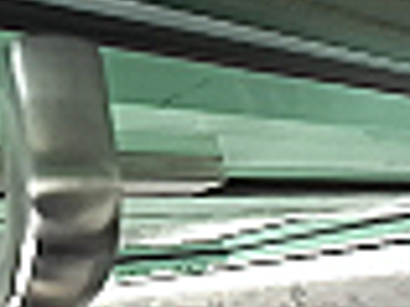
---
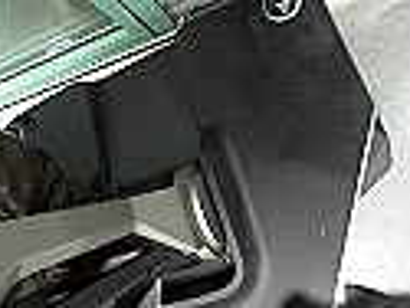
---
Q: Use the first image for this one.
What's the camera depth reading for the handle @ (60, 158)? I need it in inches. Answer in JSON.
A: {"value_in": 4.1}
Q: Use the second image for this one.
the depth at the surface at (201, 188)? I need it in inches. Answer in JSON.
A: {"value_in": 14.5}
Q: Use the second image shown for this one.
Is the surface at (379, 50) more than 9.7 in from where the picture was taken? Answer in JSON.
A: {"value": true}
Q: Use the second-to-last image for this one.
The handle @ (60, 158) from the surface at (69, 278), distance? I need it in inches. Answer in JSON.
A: {"value_in": 1.3}
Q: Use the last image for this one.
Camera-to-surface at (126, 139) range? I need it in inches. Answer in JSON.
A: {"value_in": 19.8}
